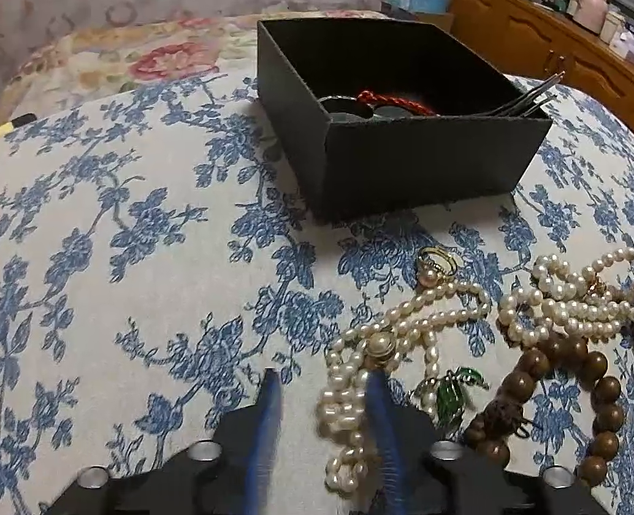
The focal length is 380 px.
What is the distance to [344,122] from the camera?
130 mm

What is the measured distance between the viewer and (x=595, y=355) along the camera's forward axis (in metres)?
0.133

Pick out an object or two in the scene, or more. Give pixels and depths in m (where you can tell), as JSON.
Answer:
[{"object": "green pendant", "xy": [455, 390], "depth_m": 0.124}, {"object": "wooden dresser", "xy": [572, 34], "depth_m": 0.995}, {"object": "small cream pearl strand", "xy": [425, 304]}, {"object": "flowered cushion", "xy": [155, 59], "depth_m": 0.893}, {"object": "black box", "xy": [419, 163], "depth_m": 0.159}, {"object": "gold ring", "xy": [434, 261]}]

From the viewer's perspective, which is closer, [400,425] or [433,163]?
[400,425]

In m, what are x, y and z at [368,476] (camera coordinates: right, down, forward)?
(0.017, 0.073, 0.111)

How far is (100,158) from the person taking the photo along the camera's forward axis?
0.195 meters

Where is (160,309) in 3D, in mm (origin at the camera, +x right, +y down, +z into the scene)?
(-63, 20, 142)

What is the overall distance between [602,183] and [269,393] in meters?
0.293

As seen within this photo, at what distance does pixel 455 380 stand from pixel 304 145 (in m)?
0.117

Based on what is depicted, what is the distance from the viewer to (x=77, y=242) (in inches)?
6.21

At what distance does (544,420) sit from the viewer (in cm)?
12.5

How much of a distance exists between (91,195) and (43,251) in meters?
0.041

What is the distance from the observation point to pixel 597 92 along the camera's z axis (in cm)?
98.5

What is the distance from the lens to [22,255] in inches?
5.91

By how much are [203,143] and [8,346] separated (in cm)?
15.0

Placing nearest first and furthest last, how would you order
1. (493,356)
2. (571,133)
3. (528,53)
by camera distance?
1. (493,356)
2. (571,133)
3. (528,53)

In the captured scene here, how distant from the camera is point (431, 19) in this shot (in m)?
1.510

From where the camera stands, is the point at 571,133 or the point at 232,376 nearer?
the point at 232,376
